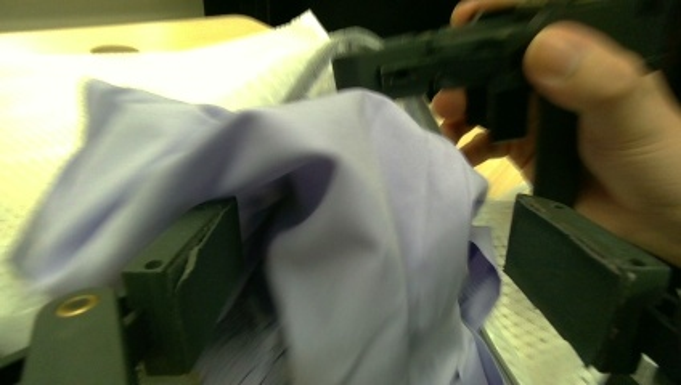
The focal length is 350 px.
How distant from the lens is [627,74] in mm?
122

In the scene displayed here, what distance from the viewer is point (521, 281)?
0.093 metres

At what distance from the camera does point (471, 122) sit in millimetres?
184

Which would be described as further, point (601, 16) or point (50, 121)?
point (50, 121)

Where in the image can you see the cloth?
(362, 199)

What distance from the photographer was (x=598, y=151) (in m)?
0.148

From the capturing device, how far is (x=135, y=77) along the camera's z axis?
360 mm

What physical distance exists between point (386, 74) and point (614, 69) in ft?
0.269

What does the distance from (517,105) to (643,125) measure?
4.6 cm

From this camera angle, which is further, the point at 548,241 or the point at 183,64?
the point at 183,64

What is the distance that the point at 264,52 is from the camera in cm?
47.6

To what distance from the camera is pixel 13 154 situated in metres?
0.245

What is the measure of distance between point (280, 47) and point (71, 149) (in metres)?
0.317

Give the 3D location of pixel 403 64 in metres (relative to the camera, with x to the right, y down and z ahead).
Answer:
(0.027, -0.054, 0.148)

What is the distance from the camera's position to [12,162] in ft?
0.785

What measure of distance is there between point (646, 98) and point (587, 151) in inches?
1.24

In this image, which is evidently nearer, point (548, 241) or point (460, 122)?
point (548, 241)

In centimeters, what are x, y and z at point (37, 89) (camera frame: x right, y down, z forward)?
(-27.0, -9.3, 30.9)
